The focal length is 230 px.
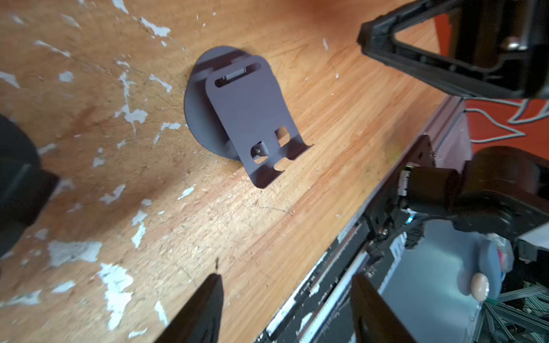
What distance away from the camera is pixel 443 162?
43.0cm

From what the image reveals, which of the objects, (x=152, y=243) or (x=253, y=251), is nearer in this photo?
(x=152, y=243)

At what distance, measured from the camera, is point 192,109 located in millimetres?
166

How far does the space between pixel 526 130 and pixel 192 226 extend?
2.132ft

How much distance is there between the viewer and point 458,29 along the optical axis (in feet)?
0.48

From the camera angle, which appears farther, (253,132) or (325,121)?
(325,121)

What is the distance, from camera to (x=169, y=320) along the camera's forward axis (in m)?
0.17

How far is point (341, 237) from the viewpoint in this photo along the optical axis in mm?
271

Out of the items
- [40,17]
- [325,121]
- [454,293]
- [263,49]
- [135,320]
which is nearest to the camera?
[40,17]

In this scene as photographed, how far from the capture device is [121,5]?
0.14m

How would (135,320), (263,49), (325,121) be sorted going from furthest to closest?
1. (325,121)
2. (263,49)
3. (135,320)

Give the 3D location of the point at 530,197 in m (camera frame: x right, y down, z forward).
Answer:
(0.256, 0.025, 0.219)

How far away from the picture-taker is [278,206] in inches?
8.49

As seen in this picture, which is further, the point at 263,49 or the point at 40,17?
the point at 263,49

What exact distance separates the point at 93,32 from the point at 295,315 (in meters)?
0.27

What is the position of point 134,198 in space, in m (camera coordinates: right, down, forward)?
(-0.089, 0.015, 0.152)

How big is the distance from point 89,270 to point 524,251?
1.339 ft

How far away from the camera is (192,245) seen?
17.5 cm

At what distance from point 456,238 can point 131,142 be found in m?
0.62

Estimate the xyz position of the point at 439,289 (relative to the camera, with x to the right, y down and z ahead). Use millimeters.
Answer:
(326, 216, 452)

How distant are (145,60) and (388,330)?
0.586 feet

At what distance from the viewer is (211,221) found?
181 mm

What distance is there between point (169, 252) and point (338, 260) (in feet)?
0.61
